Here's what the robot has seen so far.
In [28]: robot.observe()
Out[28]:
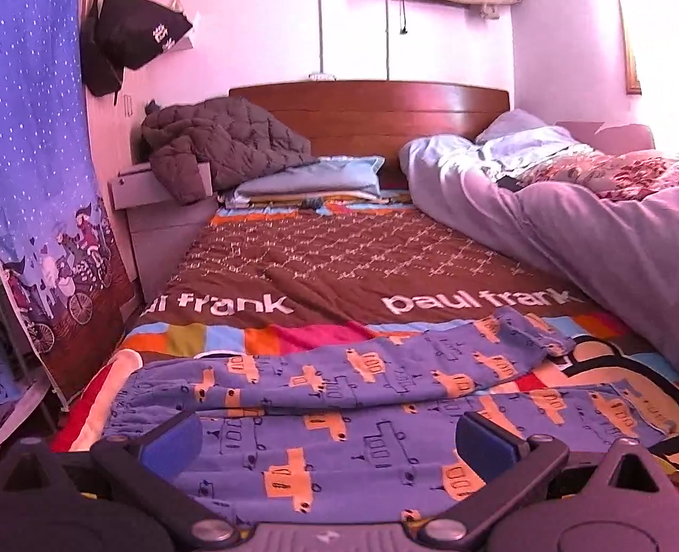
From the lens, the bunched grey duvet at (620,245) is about 56.4 cm away.
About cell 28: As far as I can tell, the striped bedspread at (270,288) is 78.4 cm from the camera.
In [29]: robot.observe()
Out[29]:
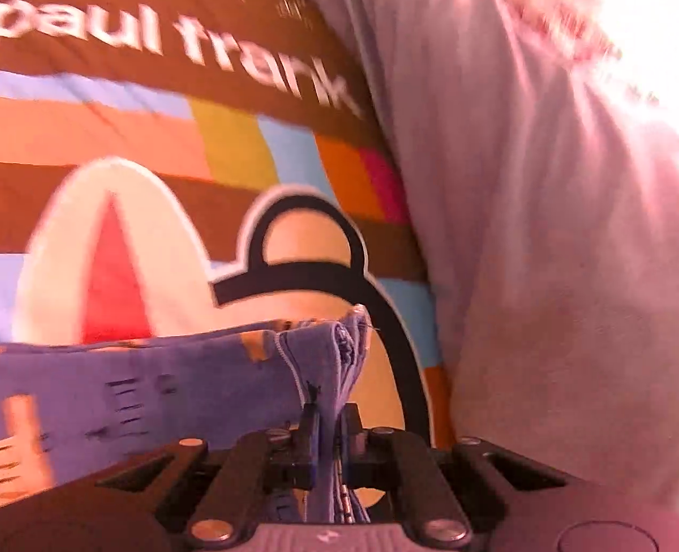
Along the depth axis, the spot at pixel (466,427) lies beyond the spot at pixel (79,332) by 14.1 cm.
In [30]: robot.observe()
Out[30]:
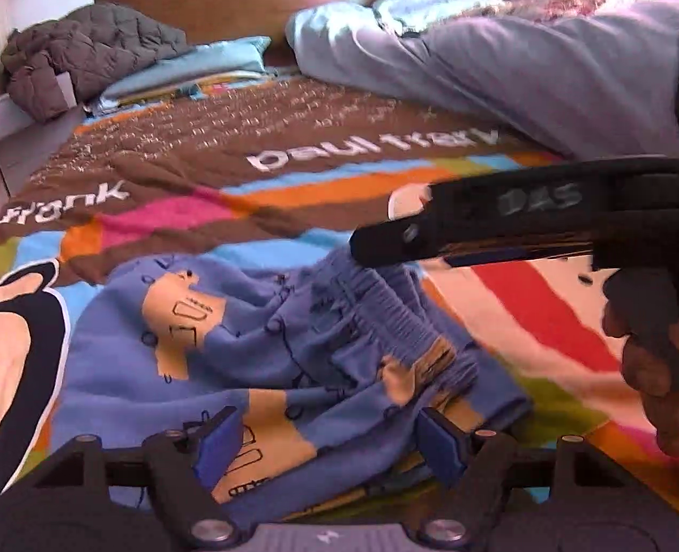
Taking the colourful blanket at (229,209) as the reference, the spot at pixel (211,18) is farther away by 102.2 cm.
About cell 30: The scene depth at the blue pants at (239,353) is 16.4 cm.
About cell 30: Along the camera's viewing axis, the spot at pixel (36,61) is 91.7 cm out.
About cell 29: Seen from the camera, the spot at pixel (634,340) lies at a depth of 21.6 cm.
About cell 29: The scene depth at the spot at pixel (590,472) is 23.1 cm.
